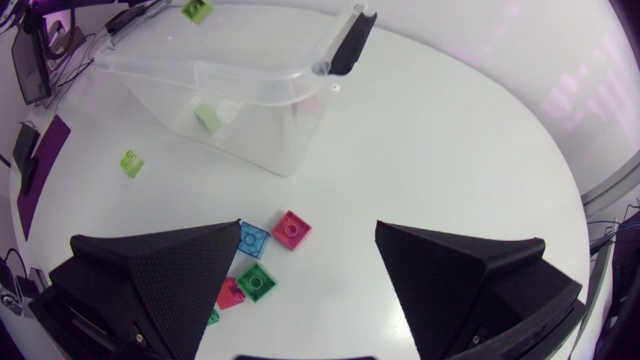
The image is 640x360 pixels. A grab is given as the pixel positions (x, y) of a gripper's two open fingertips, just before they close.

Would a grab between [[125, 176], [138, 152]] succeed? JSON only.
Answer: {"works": true}

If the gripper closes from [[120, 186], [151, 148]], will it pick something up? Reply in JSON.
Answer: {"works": true}

